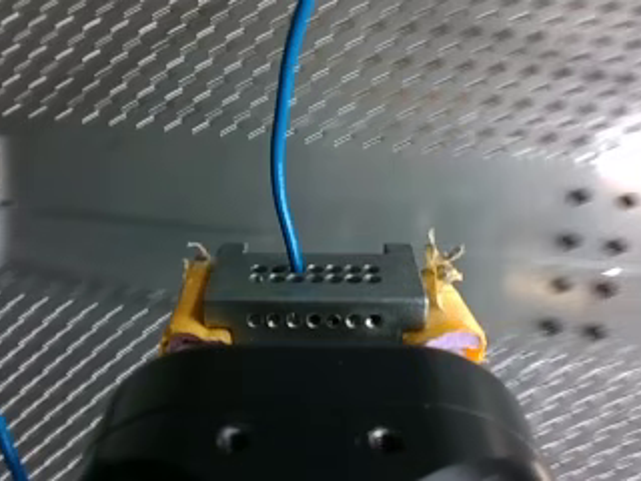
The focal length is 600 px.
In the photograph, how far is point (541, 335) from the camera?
0.422 metres

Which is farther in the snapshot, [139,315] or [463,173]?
[139,315]

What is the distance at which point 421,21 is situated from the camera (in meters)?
0.384

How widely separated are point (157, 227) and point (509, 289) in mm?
254

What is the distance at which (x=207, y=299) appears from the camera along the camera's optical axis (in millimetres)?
116

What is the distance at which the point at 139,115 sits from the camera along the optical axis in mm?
417

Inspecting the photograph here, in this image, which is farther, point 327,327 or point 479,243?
point 479,243

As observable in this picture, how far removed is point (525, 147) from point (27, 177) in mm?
350

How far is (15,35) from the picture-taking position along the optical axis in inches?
16.25

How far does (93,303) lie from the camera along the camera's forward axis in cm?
45.3

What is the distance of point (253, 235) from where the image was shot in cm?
42.8

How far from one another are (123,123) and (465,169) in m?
0.238

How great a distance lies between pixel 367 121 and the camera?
401 millimetres

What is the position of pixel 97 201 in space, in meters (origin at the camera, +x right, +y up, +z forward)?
(-0.162, 0.028, 0.435)

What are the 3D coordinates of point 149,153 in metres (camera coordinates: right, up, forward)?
(-0.121, 0.061, 0.422)

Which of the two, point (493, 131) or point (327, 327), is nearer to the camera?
point (327, 327)

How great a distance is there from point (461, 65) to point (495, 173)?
0.074 meters

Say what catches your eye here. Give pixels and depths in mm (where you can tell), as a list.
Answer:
- blue cable [283, 129]
- perforated table [509, 81]: 386 mm
